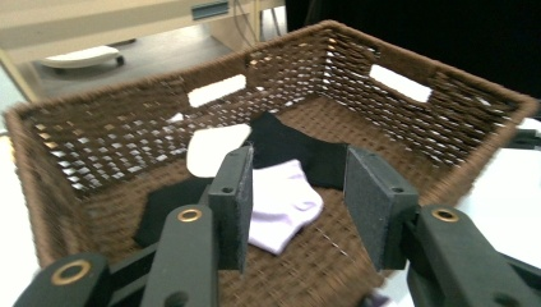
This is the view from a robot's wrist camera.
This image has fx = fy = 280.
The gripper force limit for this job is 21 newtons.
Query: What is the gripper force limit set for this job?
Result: 21 newtons
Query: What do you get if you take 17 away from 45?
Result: Taking 17 away from 45 leaves 28.
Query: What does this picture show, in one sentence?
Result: A dark two-fingered gripper is held over a brown woven basket with a few black, white and pale lavender cloth items inside.
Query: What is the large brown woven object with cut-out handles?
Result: A basket
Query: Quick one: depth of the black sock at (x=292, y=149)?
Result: Approx. 321 millimetres
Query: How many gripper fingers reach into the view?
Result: Two
